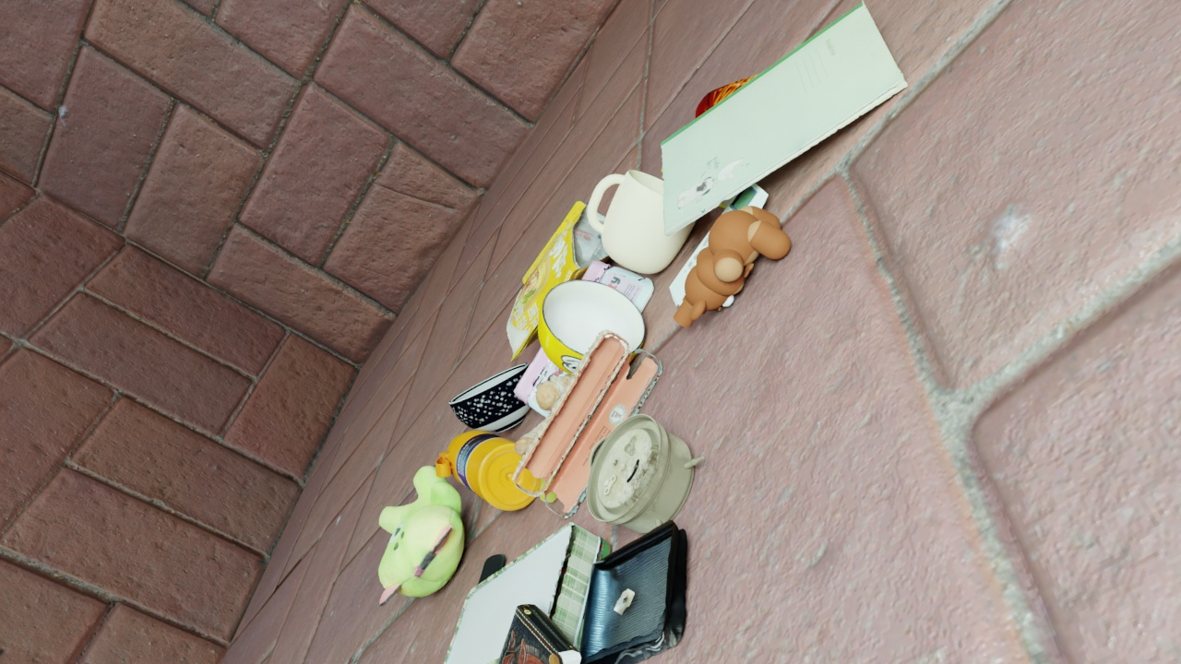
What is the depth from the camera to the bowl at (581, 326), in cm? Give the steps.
Edges: (537, 326), (645, 326)
Actual size across the view ≈ 11.9 cm
Apparent size = 645 - 537 = 108 px
Focal length ≈ 850 px
Distance = focal length · actual size / apparent size = 850 · 11.9 / 108 = 93.7 cm
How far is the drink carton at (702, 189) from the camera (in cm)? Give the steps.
Edges: (677, 206), (733, 166)
Actual size across the view ≈ 7.8 cm
Apparent size = √((733 - 677)² + (206 - 166)²) = 69 px
Distance = focal length · actual size / apparent size = 850 · 7.8 / 69 = 96.1 cm
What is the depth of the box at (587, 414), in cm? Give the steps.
Edges: (625, 339), (527, 493)
Actual size across the view ≈ 18.1 cm
Apparent size = √((625 - 527)² + (493 - 339)²) = 183 px
Distance = focal length · actual size / apparent size = 850 · 18.1 / 183 = 84.1 cm
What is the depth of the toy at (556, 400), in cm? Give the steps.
Edges: (564, 373), (517, 453)
Actual size across the view ≈ 10.1 cm
Apparent size = √((564 - 517)² + (453 - 373)²) = 93 px
Distance = focal length · actual size / apparent size = 850 · 10.1 / 93 = 92.3 cm
